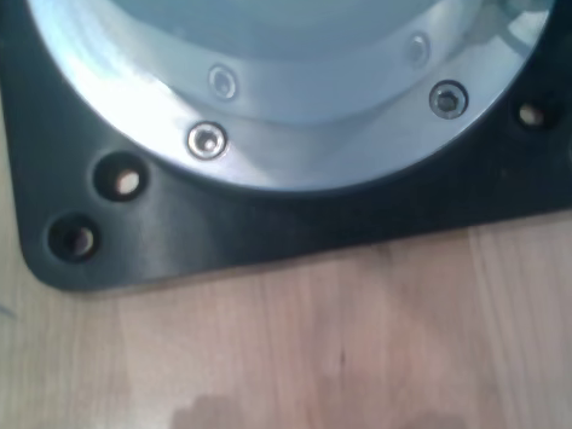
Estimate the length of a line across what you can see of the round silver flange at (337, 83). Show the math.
Physical size: about 9.5 cm
Edge pixels: (70, 83), (510, 83)
Size in the image = 510 - 70 = 440 px
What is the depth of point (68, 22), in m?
0.165
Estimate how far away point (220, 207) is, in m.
0.166
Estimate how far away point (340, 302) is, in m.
0.179
